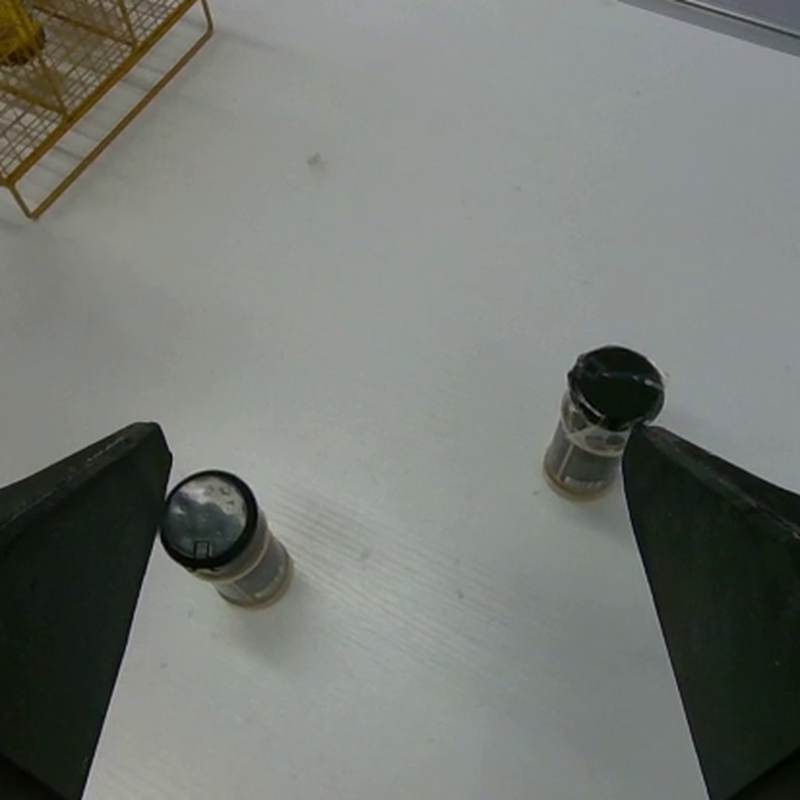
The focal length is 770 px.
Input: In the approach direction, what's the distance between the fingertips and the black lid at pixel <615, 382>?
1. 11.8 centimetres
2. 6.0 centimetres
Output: 1
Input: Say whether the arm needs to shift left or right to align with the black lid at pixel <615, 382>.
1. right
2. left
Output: 1
